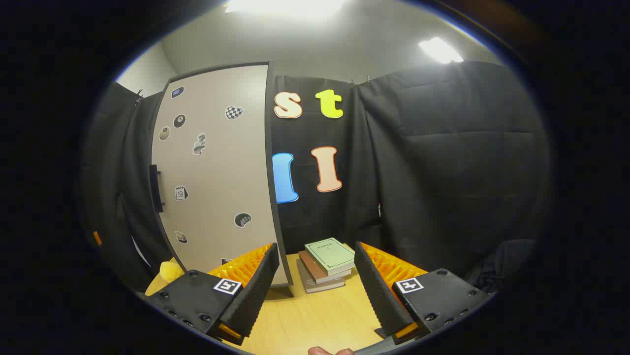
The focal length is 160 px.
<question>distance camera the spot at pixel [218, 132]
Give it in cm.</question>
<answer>Somewhere near 32.9 centimeters.</answer>
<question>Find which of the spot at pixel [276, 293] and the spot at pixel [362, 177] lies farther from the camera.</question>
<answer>That's the spot at pixel [362, 177].</answer>
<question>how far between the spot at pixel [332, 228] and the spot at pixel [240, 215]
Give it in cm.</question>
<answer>The distance is about 81.3 centimeters.</answer>
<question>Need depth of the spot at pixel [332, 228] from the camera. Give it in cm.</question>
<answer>About 107.0 centimeters.</answer>
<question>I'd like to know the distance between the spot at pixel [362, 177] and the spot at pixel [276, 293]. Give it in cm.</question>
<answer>Roughly 84.0 centimeters.</answer>
